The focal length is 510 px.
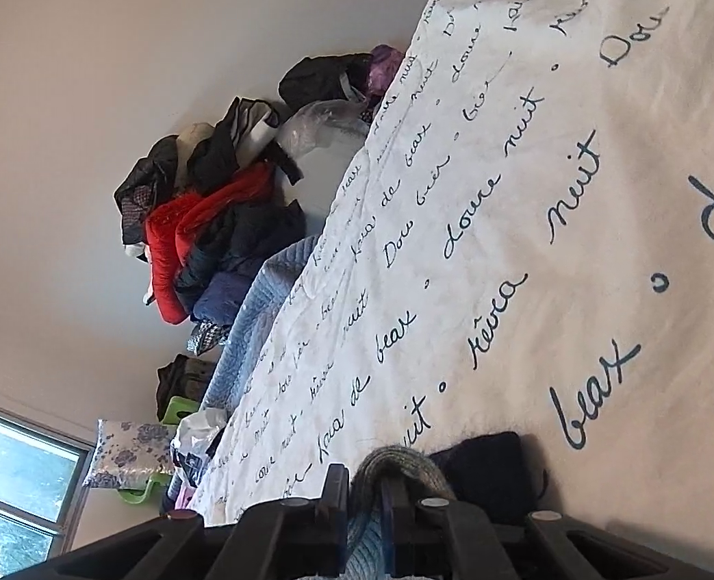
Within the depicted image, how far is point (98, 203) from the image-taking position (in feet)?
7.636

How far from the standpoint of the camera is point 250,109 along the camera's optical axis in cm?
206.8

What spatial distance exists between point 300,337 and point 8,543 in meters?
2.404

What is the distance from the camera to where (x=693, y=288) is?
10.5 cm

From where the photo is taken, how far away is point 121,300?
2602mm

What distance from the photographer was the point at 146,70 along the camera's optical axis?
6.695ft

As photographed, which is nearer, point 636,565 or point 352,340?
point 636,565

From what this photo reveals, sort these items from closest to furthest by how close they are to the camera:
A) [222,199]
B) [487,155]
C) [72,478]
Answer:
[487,155]
[222,199]
[72,478]

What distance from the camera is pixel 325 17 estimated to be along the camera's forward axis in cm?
200.6

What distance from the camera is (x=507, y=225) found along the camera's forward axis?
0.663 feet

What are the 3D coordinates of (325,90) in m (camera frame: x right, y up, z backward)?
(-0.123, 0.788, -1.903)

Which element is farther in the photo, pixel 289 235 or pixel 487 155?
pixel 289 235

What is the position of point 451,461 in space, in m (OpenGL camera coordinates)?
(0.030, -0.054, -0.153)

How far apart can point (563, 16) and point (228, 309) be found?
5.239ft

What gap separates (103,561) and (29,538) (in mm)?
2655

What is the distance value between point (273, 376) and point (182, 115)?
201.3 cm

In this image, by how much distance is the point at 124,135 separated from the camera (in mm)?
2181

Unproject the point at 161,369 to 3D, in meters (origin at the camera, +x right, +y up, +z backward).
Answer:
(-1.158, -0.447, -2.855)

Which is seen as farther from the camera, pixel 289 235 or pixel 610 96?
pixel 289 235

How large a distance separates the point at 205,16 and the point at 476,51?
2.100 m

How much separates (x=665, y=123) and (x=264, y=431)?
434mm

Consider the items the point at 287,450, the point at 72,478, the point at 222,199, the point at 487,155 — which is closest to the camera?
the point at 487,155

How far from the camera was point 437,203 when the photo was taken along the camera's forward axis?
0.281 meters
